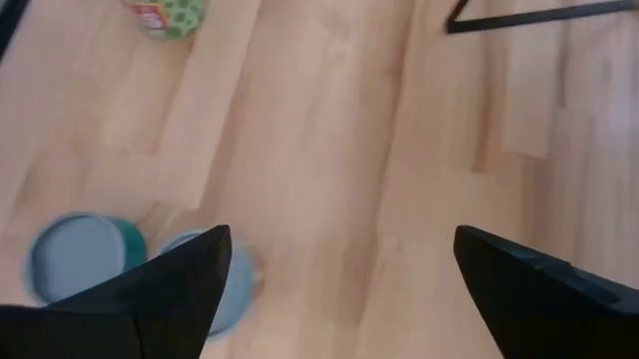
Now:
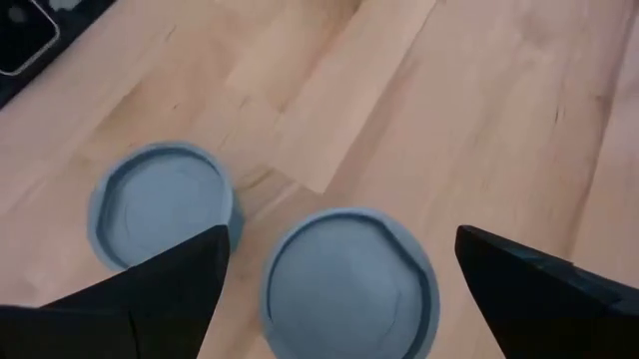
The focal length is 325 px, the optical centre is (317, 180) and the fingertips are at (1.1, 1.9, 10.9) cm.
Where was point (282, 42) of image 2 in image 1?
[137, 93]
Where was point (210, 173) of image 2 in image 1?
[103, 225]
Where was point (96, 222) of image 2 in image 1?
[32, 283]
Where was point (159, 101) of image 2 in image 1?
[55, 173]
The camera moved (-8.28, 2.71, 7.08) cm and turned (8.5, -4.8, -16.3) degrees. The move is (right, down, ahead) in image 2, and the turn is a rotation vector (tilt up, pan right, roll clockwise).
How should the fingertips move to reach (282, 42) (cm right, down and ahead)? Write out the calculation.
Match in image 1: (137, 93)
Lens distortion: small
Without the rotation = (137, 93) rotated by (-8.5, 4.8, 16.3) degrees = (199, 105)
Parallax in x = 199 - 282 = -83 px
Pixels from centre = 199 - 317 = -118 px
Depth = (focal length * move right - pixels from centre * move ahead) / parallax = (325 * (-8.28) - (-118) * 7.08) / (-83) = (-2691 - (-835.44)) / (-83) = -1855.56 / (-83) = 22.4 cm
Right of the camera = (x - centre x) * depth / focal length = (282 - 317) * 22.4 / 325 = -2.4 cm
Down from the camera = (y - centre y) * depth / focal length = (42 - 180) * 22.4 / 325 = -9.5 cm
From the fingertips = (right, down, depth) - fingertips = (-2.4, -9.5, 22.4) - (1.1, 1.9, 10.9) = (-3.5, -11.4, 11.5) cm
Is that point where the fingertips would close? no
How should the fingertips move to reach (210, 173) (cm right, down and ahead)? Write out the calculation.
Match in image 1: (103, 225)
Lens distortion: small
Without the rotation = (103, 225) rotated by (-8.5, 4.8, 16.3) degrees = (126, 214)
Parallax in x = 126 - 210 = -84 px
Pixels from centre = 126 - 317 = -191 px
Depth = (focal length * move right - pixels from centre * move ahead) / parallax = (325 * (-8.28) - (-191) * 7.08) / (-84) = (-2691 - (-1352.28)) / (-84) = -1338.72 / (-84) = 15.9 cm
Right of the camera = (x - centre x) * depth / focal length = (210 - 317) * 15.9 / 325 = -5.2 cm
Down from the camera = (y - centre y) * depth / focal length = (173 - 180) * 15.9 / 325 = -0.3 cm
From the fingertips = (right, down, depth) - fingertips = (-5.2, -0.3, 15.9) - (1.1, 1.9, 10.9) = (-6.3, -2.2, 5.0) cm
Is that point where the fingertips would close? no
